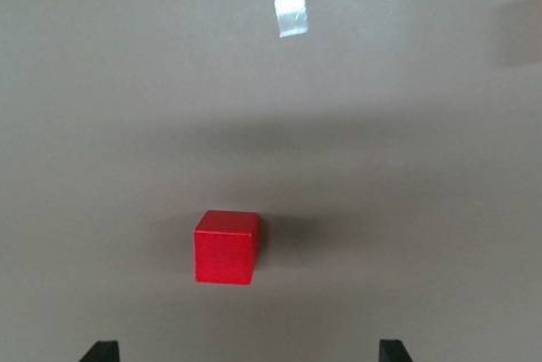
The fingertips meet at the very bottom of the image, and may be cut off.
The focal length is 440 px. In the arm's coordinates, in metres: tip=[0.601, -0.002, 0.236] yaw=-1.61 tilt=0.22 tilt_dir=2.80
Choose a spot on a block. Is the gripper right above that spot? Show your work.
Block: at (226, 247)
Going straight down, the gripper lands at: (284, 172)
Gap right in the image ≈ -0.046 m
Gap up in the image ≈ -0.052 m
Image right, in the arm's axes = (cos(yaw), sin(yaw)) = (cos(-1.61), sin(-1.61)) = (-0.039, -0.999)
Image up, in the arm's axes = (-sin(yaw), cos(yaw)) = (0.999, -0.039)
Move = gap right · image right + gap up · image up = -0.046 · (-0.039, -0.999) + (-0.052) · (0.999, -0.039) = (-0.050, 0.048) m
New position = tip + move = (0.601, -0.002) + (-0.050, 0.048) = (0.551, 0.046) m
Distance to move = √((-0.050)² + 0.048²) = 0.069 m
Lined up (within 0.02 m)? 0.069 ≥ 0.02, so no
